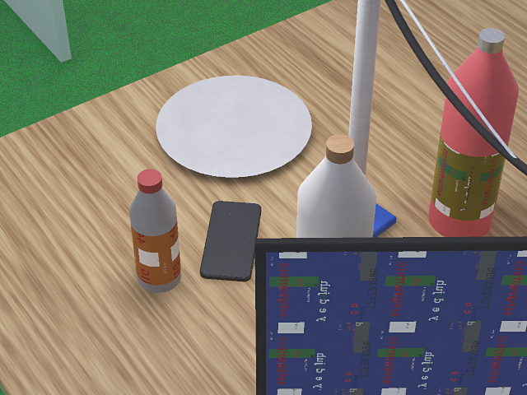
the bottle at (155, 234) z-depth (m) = 1.38
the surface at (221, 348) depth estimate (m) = 1.39
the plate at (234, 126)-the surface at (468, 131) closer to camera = surface at (468, 131)
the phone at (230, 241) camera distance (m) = 1.51
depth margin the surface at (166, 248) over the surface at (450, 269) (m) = 0.48
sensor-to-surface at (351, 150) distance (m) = 1.19
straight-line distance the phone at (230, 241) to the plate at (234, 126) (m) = 0.24
